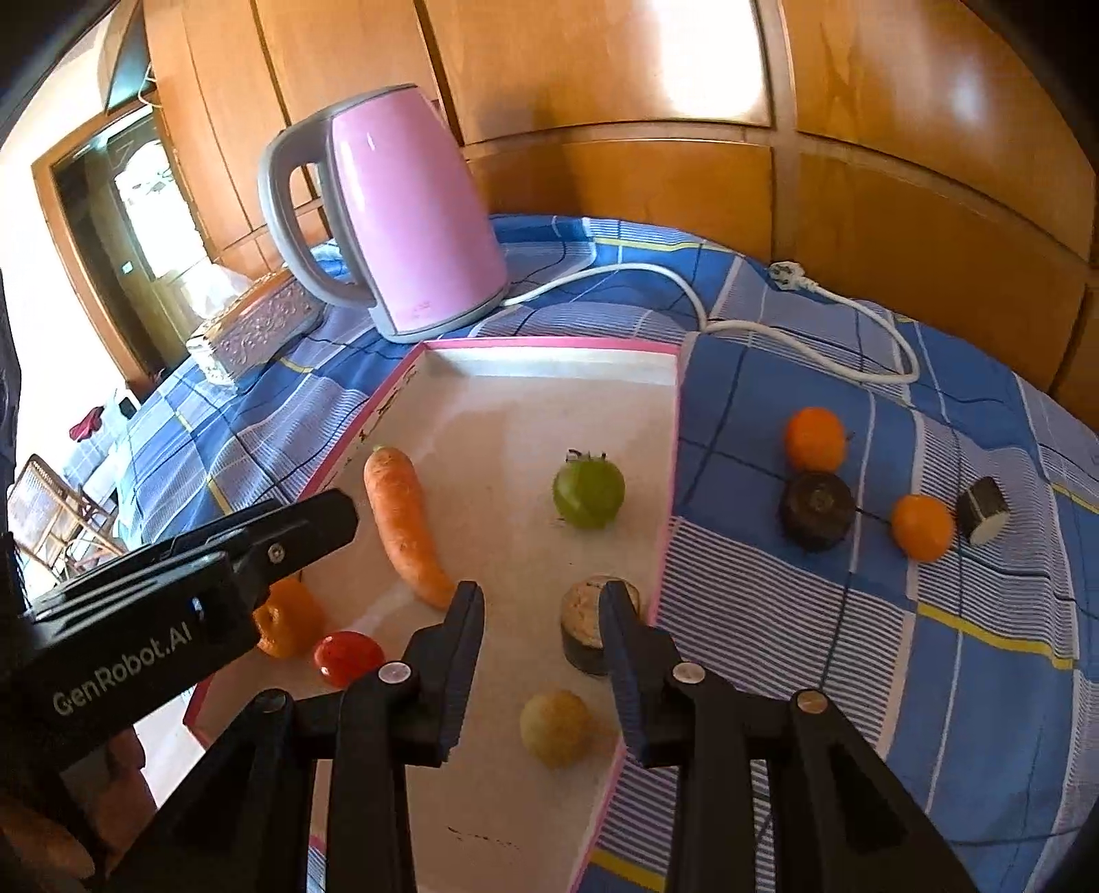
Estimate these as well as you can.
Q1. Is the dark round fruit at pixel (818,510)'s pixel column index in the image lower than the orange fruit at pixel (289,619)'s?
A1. no

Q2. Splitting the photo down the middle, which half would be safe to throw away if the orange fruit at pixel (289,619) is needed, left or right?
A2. right

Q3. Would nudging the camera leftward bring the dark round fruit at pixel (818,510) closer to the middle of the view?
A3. no

